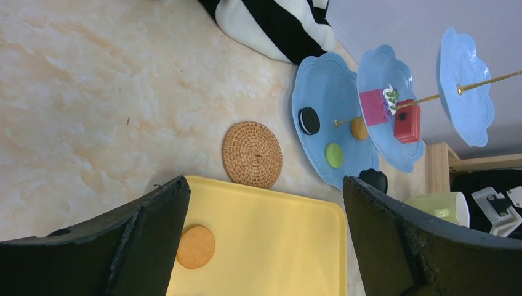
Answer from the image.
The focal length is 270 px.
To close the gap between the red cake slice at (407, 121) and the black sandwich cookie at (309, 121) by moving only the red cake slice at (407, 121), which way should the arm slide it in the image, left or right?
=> left
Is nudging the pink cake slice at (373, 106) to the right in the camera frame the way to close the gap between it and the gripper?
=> no
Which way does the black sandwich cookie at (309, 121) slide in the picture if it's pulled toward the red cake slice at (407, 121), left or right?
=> right
